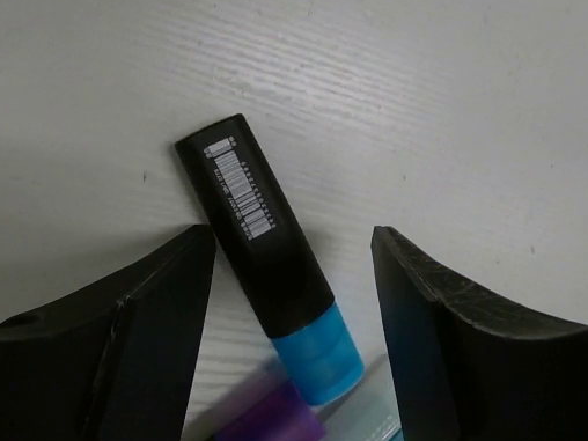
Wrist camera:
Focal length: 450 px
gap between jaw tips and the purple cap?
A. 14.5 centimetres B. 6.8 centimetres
B
